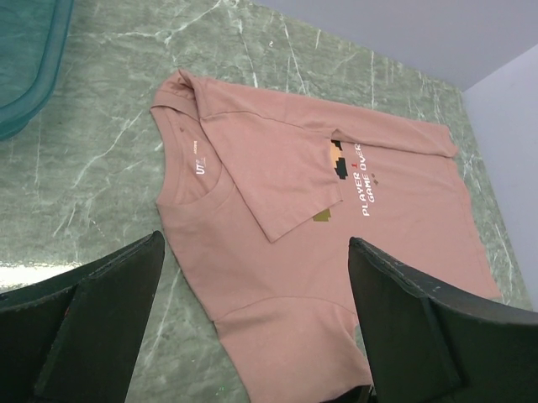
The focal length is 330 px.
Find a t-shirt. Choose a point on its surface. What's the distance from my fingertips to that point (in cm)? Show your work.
Where the fingertips would meet: at (254, 242), depth: about 14.9 cm
T-shirt: at (277, 175), depth: about 48.3 cm
Ahead = object depth - fingertip depth = 48.3 - 14.9 = 33.4 cm
Right of the fingertips: about 2.1 cm
Down from the fingertips: about -5.8 cm
Total distance = sqrt(ahead^2 + right^2 + down^2) = sqrt(33.4^2 + 2.1^2 + (-5.8)^2) = 34.0 cm
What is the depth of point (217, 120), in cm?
46.2
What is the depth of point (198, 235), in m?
0.397
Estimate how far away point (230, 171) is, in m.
0.446
